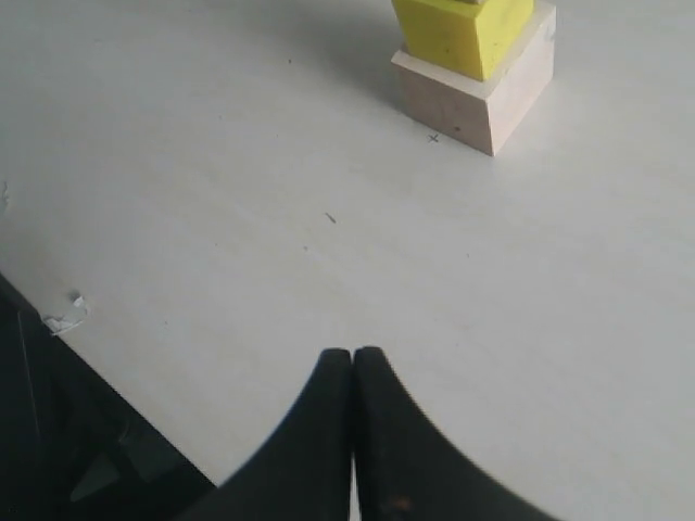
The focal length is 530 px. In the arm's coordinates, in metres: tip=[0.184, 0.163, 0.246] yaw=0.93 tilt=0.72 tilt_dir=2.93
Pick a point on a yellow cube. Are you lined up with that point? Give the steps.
Yellow cube: at (462, 33)
Where the gripper would land if it went straight down: (472, 398)
Error right in the picture ≈ 0.014 m
Error up in the picture ≈ 0.207 m
Picture right, in the arm's axes = (cos(yaw), sin(yaw)) = (cos(0.93), sin(0.93)) = (0.598, 0.802)
Picture up, in the arm's axes = (-sin(yaw), cos(yaw)) = (-0.802, 0.598)
Move = error right × picture right + error up × picture up = 0.014 × (0.598, 0.802) + 0.207 × (-0.802, 0.598) = (-0.158, 0.135) m
New position = tip + move = (0.184, 0.163) + (-0.158, 0.135) = (0.026, 0.298) m
Length of the move = √((-0.158)² + 0.135²) = 0.208 m
Lined up (within 0.02 m)? 0.208 ≥ 0.02, so no
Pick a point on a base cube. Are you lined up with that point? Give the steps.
Base cube: at (494, 103)
Where the gripper would land if it went straight down: (472, 398)
Error right in the picture ≈ 0.029 m
Error up in the picture ≈ 0.191 m
Picture right, in the arm's axes = (cos(yaw), sin(yaw)) = (cos(0.93), sin(0.93)) = (0.598, 0.802)
Picture up, in the arm's axes = (-sin(yaw), cos(yaw)) = (-0.802, 0.598)
Move = error right × picture right + error up × picture up = 0.029 × (0.598, 0.802) + 0.191 × (-0.802, 0.598) = (-0.136, 0.137) m
New position = tip + move = (0.184, 0.163) + (-0.136, 0.137) = (0.048, 0.300) m
Length of the move = √((-0.136)² + 0.137²) = 0.193 m
Lined up (within 0.02 m)? 0.193 ≥ 0.02, so no
